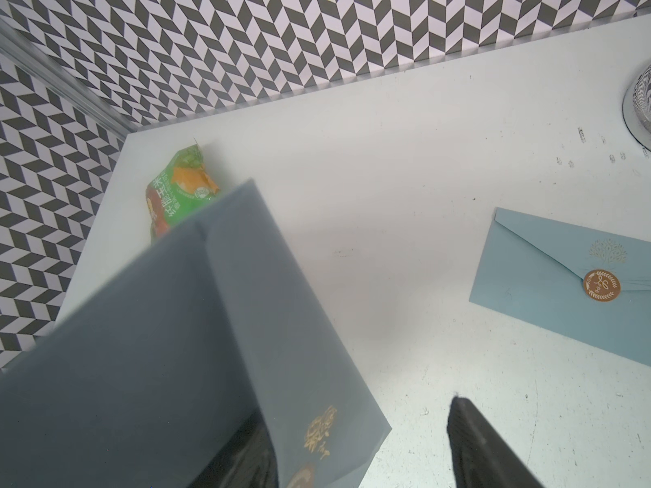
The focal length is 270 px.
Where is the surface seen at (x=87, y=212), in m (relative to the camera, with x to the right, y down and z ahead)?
(-0.462, -0.056, 0.579)

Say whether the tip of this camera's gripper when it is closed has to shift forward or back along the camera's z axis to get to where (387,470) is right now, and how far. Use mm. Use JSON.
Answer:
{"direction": "forward", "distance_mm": 160}

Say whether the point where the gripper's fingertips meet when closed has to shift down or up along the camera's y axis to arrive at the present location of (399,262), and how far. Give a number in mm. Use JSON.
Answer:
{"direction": "up", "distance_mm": 33}

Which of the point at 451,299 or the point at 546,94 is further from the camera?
the point at 546,94

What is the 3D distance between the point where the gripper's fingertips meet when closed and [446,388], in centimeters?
21.6

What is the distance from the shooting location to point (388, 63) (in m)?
0.44

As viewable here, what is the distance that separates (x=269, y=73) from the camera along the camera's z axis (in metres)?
0.48

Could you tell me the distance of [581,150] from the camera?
291 millimetres

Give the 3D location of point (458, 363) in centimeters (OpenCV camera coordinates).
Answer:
(13.5, 11.3, 26.2)

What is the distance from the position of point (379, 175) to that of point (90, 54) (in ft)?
1.74

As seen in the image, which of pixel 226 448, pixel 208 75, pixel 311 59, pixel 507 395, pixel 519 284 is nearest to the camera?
pixel 226 448

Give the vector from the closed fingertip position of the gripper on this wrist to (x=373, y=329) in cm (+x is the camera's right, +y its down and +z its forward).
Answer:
(4.7, 3.8, 21.2)

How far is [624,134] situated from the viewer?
279 millimetres

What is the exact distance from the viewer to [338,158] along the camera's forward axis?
1.362 feet

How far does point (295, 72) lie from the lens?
0.47 metres

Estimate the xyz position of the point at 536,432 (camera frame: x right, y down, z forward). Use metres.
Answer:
(0.188, 0.157, 0.221)

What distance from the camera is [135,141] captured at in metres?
0.64

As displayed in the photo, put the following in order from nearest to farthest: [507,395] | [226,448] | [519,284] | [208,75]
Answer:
[226,448] < [507,395] < [519,284] < [208,75]

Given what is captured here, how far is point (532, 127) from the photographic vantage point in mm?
322

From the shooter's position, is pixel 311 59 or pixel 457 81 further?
pixel 311 59

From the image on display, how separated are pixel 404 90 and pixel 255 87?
0.867ft

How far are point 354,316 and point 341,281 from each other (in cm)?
4.5

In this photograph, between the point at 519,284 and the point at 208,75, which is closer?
the point at 519,284

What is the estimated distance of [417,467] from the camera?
24.4 cm

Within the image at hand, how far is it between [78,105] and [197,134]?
21.6cm

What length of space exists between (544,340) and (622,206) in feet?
0.52

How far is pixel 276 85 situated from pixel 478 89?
0.33 metres
